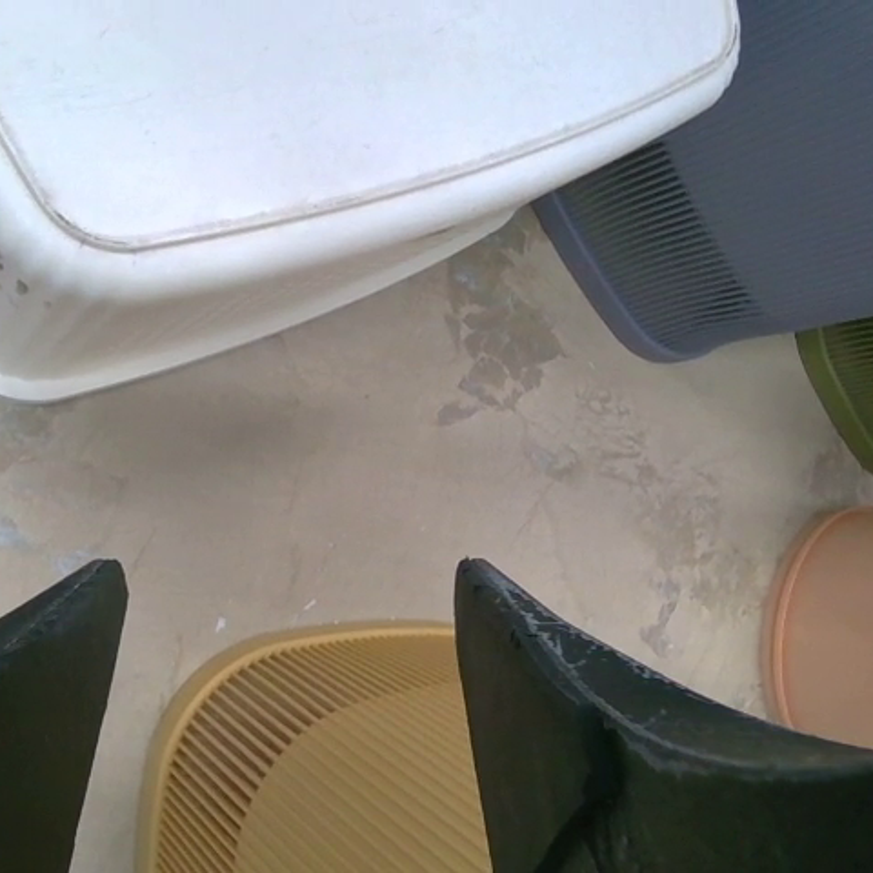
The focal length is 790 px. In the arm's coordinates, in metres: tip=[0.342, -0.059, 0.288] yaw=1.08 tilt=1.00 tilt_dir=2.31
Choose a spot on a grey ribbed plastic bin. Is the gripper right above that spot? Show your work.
Grey ribbed plastic bin: pixel (870, 190)
Going straight down, the gripper lands at: (65, 527)
Offset right in the picture ≈ 0.348 m
Offset up in the picture ≈ 0.169 m
Picture right, in the arm's axes = (cos(yaw), sin(yaw)) = (cos(1.08), sin(1.08)) = (0.471, 0.882)
Picture up, in the arm's axes = (-sin(yaw), cos(yaw)) = (-0.882, 0.471)
Move = offset right × picture right + offset up × picture up = 0.348 × (0.471, 0.882) + 0.169 × (-0.882, 0.471) = (0.015, 0.387) m
Target = tip + move = (0.342, -0.059) + (0.015, 0.387) = (0.357, 0.328) m
Length of the move = √(0.015² + 0.387²) = 0.387 m
Lined up (within 0.02 m)? 0.387 ≥ 0.02, so no
